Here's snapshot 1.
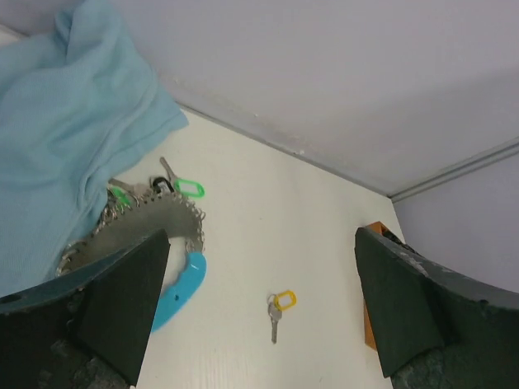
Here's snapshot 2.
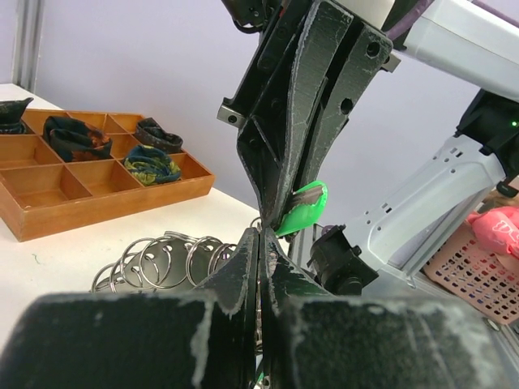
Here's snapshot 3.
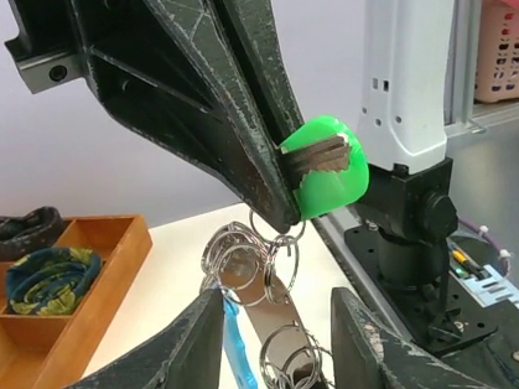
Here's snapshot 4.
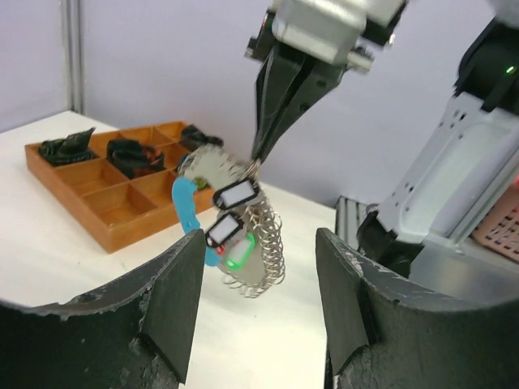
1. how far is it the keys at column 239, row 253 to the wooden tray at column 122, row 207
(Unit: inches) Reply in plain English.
The vector from the keys at column 239, row 253 to the wooden tray at column 122, row 207 has a length of 12.4 inches.
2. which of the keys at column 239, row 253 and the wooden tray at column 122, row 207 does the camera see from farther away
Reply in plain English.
Checking the keys at column 239, row 253 against the wooden tray at column 122, row 207, the farther from the camera turns out to be the wooden tray.
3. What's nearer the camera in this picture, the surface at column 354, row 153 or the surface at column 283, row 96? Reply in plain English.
Comparing the surface at column 354, row 153 with the surface at column 283, row 96, the nearer to the camera is the surface at column 283, row 96.
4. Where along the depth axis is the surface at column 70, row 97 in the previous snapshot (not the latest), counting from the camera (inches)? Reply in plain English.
Relative to the camera, the surface at column 70, row 97 in the previous snapshot (not the latest) sits at a depth of 24.2 inches.
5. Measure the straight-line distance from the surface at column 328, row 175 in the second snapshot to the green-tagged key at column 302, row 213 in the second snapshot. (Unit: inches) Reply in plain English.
A string stretched from the surface at column 328, row 175 in the second snapshot to the green-tagged key at column 302, row 213 in the second snapshot would measure 23.4 inches.
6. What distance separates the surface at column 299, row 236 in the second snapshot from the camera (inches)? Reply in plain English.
Measured from the camera, the surface at column 299, row 236 in the second snapshot is 27.2 inches away.
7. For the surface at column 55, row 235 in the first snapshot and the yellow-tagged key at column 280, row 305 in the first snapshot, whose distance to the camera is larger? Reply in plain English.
When the surface at column 55, row 235 in the first snapshot and the yellow-tagged key at column 280, row 305 in the first snapshot are compared by camera distance, the farther is the yellow-tagged key at column 280, row 305 in the first snapshot.
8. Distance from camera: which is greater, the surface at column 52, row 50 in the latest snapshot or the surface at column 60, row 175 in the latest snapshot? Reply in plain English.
Of the surface at column 52, row 50 in the latest snapshot and the surface at column 60, row 175 in the latest snapshot, the camera is farther from the surface at column 52, row 50 in the latest snapshot.
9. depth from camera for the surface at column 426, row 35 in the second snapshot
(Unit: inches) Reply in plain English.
Measured from the camera, the surface at column 426, row 35 in the second snapshot is 10.5 inches away.
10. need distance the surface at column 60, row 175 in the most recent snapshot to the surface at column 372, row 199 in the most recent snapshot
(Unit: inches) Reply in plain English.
A straight line from the surface at column 60, row 175 in the most recent snapshot to the surface at column 372, row 199 in the most recent snapshot would be 26.2 inches long.
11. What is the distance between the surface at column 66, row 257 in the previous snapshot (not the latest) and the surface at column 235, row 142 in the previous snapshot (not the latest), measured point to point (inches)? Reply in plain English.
The estimated distance from the surface at column 235, row 142 in the previous snapshot (not the latest) to the surface at column 66, row 257 in the previous snapshot (not the latest) is 17.6 inches.
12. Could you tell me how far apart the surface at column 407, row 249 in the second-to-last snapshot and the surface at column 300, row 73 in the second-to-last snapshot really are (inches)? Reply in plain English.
Going straight from the surface at column 407, row 249 in the second-to-last snapshot to the surface at column 300, row 73 in the second-to-last snapshot covers 13.2 inches.
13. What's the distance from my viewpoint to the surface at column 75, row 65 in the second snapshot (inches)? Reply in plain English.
The picture puts the surface at column 75, row 65 in the second snapshot at a depth of 28.3 inches.
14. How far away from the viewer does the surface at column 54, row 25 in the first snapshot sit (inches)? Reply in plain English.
The surface at column 54, row 25 in the first snapshot lies at roughly 13.7 inches from the camera.
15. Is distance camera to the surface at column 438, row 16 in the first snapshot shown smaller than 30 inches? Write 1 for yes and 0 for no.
1
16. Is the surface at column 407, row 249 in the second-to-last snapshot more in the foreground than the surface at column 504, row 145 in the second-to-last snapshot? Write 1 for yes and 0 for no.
1
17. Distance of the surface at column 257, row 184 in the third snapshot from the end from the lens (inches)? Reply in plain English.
Relative to the camera, the surface at column 257, row 184 in the third snapshot from the end sits at a depth of 7.3 inches.
